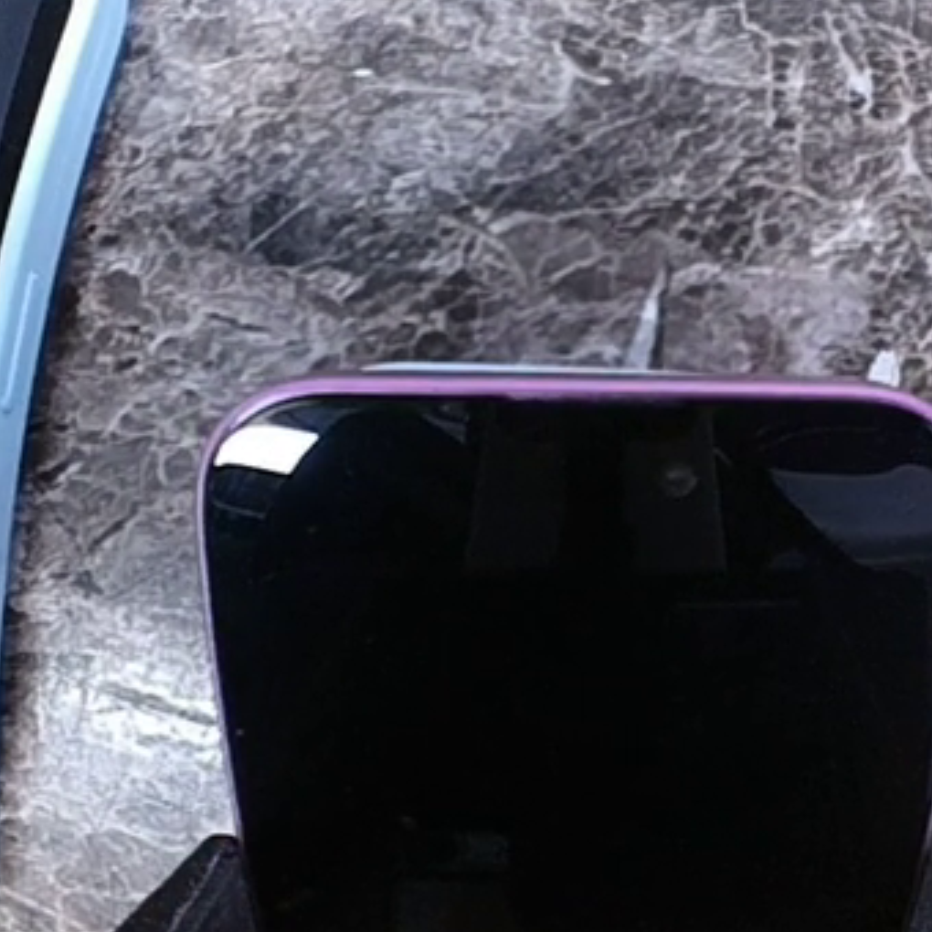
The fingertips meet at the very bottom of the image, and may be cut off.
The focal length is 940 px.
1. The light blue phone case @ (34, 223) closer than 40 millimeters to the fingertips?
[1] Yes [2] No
[2]
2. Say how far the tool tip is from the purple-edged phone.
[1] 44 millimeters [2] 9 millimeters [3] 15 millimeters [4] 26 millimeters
[4]
